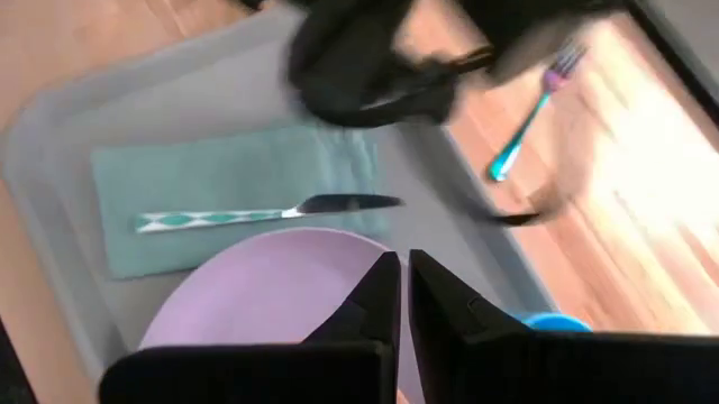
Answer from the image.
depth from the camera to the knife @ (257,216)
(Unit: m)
0.321 m
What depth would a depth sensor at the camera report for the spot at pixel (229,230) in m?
0.313 m
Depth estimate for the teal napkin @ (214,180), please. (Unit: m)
0.321 m
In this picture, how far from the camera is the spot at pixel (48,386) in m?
0.272 m
